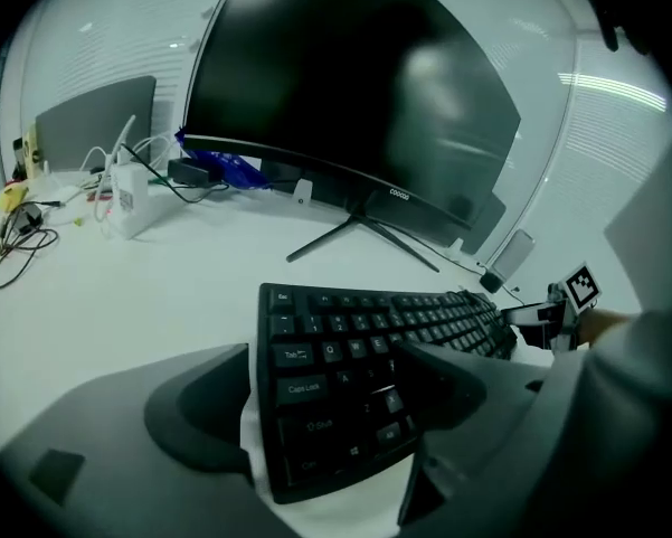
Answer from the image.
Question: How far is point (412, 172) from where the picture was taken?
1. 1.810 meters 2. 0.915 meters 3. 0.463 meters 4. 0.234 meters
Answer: 4

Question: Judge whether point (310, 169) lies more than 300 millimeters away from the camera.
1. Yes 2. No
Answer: 2

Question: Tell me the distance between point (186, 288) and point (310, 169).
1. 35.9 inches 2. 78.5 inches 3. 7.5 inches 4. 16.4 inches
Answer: 3

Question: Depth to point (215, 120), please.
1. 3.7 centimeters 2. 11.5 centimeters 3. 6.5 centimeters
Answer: 2

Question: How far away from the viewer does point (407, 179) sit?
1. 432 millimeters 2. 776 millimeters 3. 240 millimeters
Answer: 3

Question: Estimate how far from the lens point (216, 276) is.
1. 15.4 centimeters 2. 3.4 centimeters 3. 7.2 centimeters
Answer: 1

